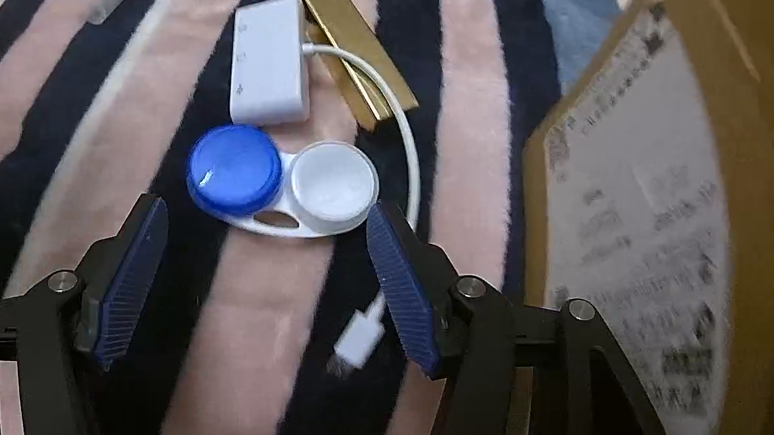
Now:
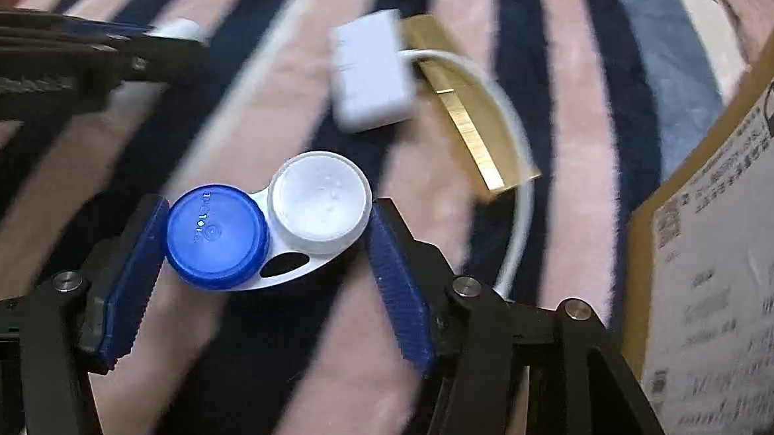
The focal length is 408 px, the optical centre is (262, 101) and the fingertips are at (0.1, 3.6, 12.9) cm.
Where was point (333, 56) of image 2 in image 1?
[222, 3]
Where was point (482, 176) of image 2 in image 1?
[369, 107]
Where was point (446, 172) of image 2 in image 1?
[330, 103]
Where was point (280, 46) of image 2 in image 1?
out of view
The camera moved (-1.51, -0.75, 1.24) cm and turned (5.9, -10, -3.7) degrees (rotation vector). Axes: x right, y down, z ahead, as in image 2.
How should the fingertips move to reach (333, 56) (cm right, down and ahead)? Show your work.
Same point in image 1: (222, 3)
Lens distortion: small
Without the rotation = (222, 3) rotated by (-5.9, 10, 3.7) degrees = (298, 47)
Parallax in x = 298 - 333 = -35 px
Pixels from centre = 298 - 262 = 36 px
Depth = (focal length × move right - pixels from centre × move ahead) / parallax = (408 × (-1.51) - 36 × 1.24) / (-35) = (-616.08 - 44.64) / (-35) = -660.72 / (-35) = 18.9 cm
Right of the camera = (x - centre x) × depth / focal length = (333 - 262) × 18.9 / 408 = 3.3 cm
Down from the camera = (y - centre y) × depth / focal length = (56 - 101) × 18.9 / 408 = -2.1 cm
Offset = (right, down, depth) - fingertips = (3.3, -2.1, 18.9) - (0.1, 3.6, 12.9) = (3.2, -5.7, 6.0) cm
Is that point where the fingertips would close? no
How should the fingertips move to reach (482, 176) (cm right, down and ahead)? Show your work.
Same point in image 1: (369, 107)
Lens distortion: too large to triangulate
Estimated depth ≈ 11.9 cm
Right of the camera ≈ 7.3 cm
Down from the camera ≈ 2.5 cm
Offset = (right, down, depth) - fingertips = (7.3, 2.5, 11.9) - (0.1, 3.6, 12.9) = (7.2, -1.1, -1.0) cm
Is that point where the fingertips would close? no
